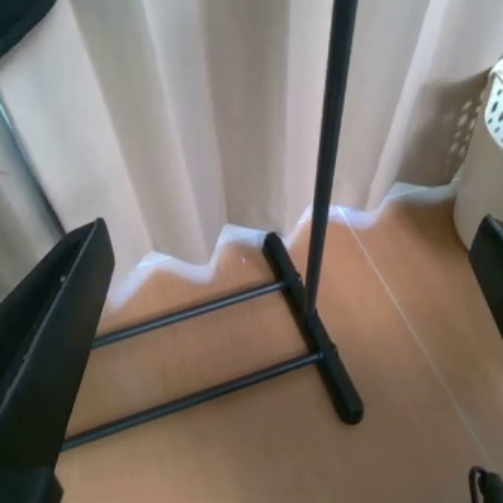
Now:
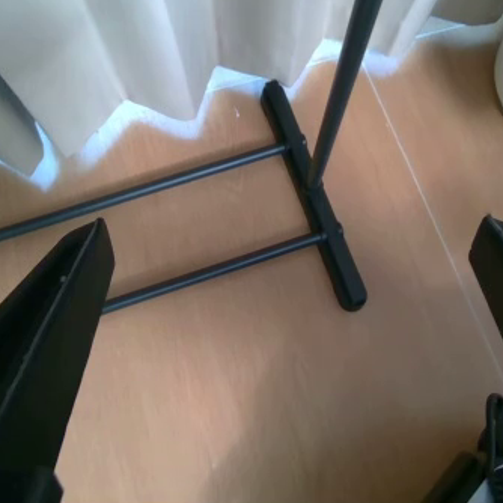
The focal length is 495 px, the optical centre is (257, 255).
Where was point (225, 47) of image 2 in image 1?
[232, 207]
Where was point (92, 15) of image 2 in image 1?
[132, 184]
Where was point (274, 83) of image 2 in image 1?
[273, 234]
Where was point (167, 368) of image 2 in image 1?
[180, 481]
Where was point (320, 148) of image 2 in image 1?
[309, 275]
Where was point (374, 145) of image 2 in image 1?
[359, 281]
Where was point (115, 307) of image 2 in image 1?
[133, 423]
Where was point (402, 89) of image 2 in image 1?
[380, 237]
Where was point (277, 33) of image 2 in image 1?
[273, 195]
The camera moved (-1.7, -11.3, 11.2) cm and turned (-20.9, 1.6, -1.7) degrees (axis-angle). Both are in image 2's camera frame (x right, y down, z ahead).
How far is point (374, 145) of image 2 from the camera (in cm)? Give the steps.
Match in image 1: (359, 281)
Lens distortion: small
With the camera's turn undone = (359, 281) rotated by (20.9, -1.6, 1.7) degrees = (351, 99)
Disparity in y = 99 - 145 = -46 px
Pixels from centre = 99 - 255 = -156 px
Depth = (focal length · move down - pixels from centre · move ahead) / disparity = (495 · (-11.3) - (-156) · 11.2) / (-46) = (-5593.5 - (-1747.2)) / (-46) = -3846.3 / (-46) = 83.6 cm
